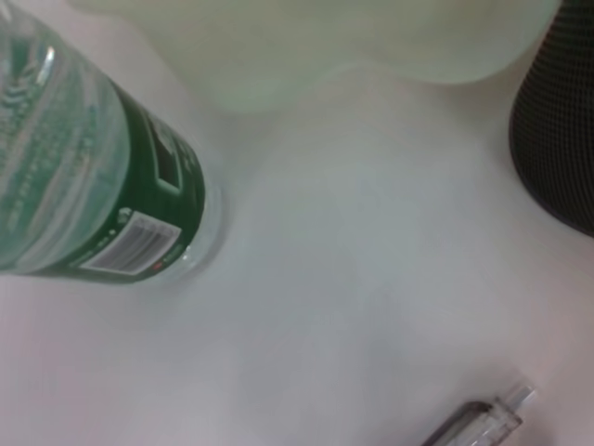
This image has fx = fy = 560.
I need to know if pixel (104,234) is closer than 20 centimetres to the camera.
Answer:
Yes
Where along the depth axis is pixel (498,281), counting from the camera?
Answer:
19.7 centimetres
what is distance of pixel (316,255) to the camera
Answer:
21.0 centimetres
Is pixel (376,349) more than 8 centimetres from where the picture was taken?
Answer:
Yes
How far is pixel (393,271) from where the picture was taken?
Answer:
20.4 centimetres
